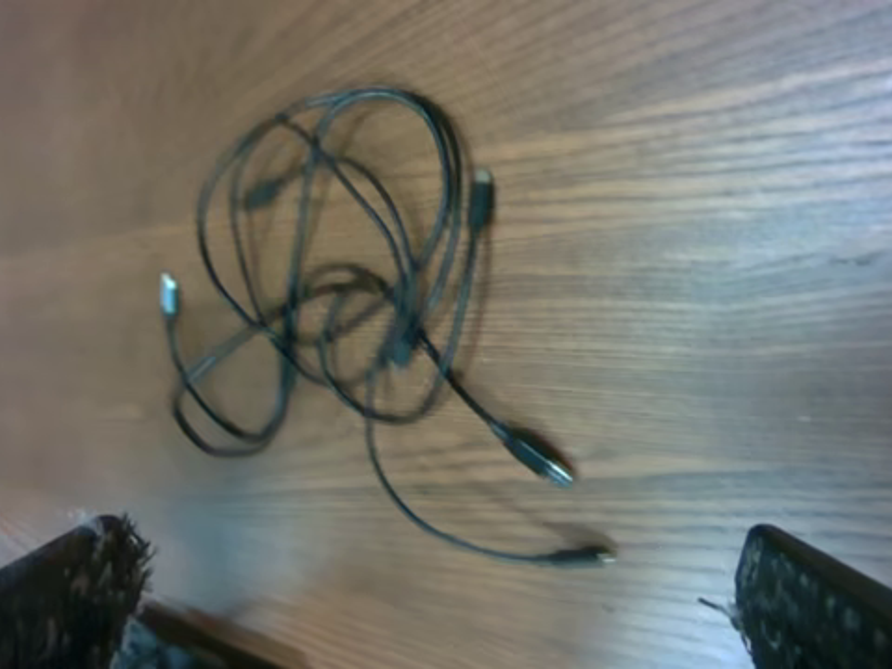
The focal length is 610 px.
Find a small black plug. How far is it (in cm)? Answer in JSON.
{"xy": [534, 452], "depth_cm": 32.5}
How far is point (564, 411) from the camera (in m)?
0.316
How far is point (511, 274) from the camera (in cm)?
32.5
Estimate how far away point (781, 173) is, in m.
0.248
